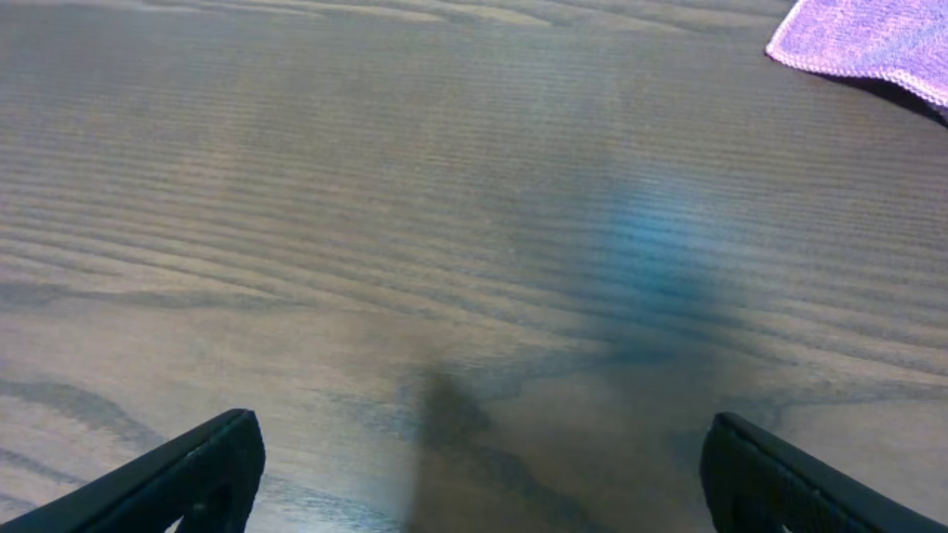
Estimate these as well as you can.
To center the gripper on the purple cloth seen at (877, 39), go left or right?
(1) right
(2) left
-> (1)
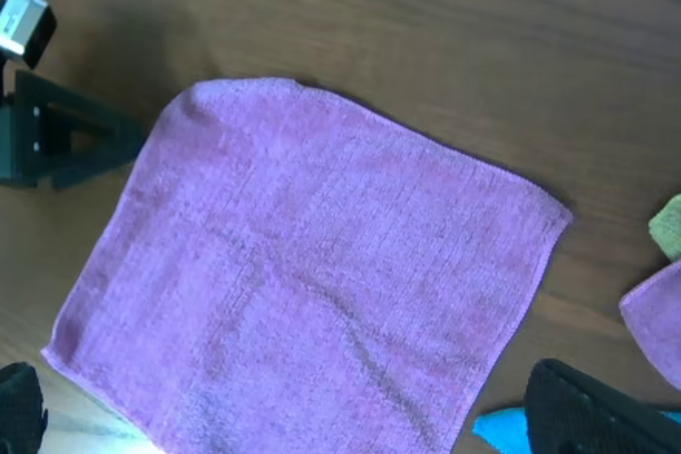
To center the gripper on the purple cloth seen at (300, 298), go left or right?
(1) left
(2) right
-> (2)
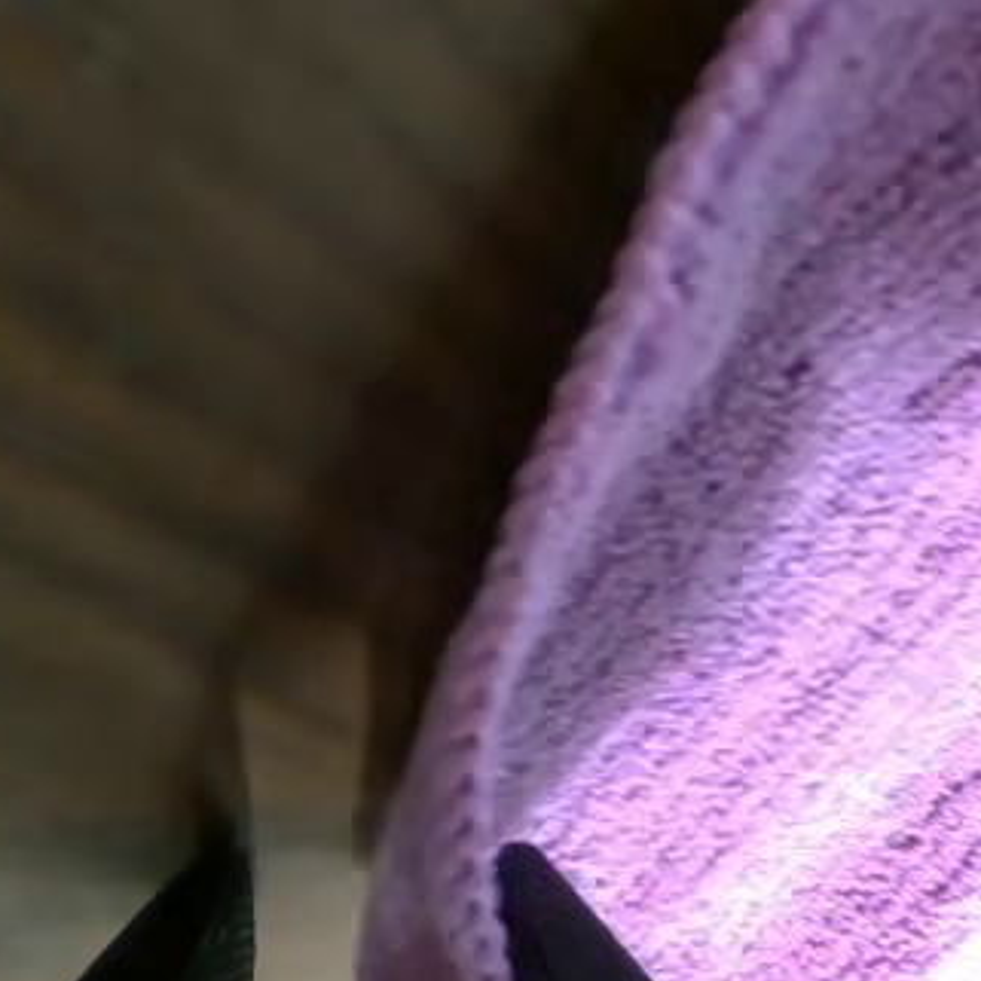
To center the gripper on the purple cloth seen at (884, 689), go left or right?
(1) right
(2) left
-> (1)
